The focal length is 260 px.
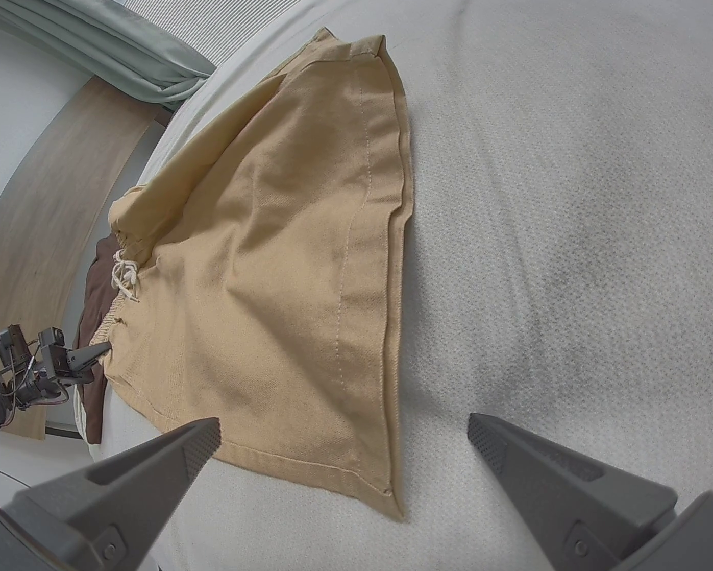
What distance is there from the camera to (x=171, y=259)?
0.228 metres

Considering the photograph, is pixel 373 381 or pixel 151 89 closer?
pixel 373 381

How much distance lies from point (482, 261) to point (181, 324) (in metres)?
0.225

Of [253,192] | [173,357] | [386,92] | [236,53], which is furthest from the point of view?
[236,53]

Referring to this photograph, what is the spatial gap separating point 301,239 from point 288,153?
59 mm

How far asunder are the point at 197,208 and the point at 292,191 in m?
0.130

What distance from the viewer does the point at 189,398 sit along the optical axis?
16.2 cm

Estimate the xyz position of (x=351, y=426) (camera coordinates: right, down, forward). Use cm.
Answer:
(-0.2, 5.5, 9.6)

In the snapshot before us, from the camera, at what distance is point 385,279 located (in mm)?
98

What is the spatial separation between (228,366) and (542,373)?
158 millimetres

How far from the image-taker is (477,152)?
0.336ft

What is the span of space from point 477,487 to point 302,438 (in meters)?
0.074

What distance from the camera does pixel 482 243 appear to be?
9.1 cm

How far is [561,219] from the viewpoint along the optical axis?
0.251 ft

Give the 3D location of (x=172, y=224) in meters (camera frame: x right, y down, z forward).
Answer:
(-0.211, -0.071, 0.260)

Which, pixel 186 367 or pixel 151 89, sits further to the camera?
pixel 151 89

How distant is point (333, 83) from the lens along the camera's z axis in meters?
0.134

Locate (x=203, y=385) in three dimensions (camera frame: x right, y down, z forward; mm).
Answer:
(-104, 68, 157)

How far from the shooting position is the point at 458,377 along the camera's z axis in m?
0.082

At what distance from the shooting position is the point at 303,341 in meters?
0.112

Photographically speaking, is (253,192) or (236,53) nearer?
(253,192)

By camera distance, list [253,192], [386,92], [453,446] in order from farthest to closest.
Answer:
[253,192] → [386,92] → [453,446]

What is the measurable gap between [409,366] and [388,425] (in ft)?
0.073
